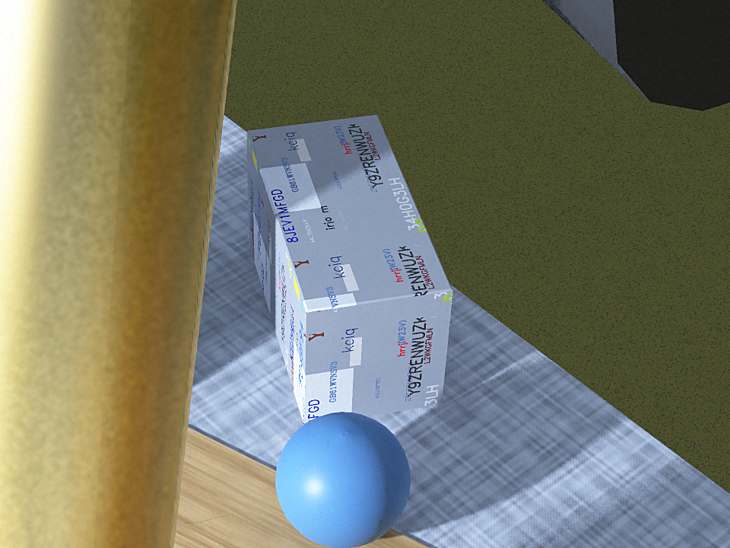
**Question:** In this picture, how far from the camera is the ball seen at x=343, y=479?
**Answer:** about 65.2 centimetres

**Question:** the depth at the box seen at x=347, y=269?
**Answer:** about 71.2 centimetres

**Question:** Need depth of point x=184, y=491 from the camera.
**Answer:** about 70.9 centimetres

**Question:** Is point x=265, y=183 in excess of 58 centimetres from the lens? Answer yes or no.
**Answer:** yes

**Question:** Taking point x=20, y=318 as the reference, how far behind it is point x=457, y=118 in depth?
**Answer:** about 169.0 centimetres

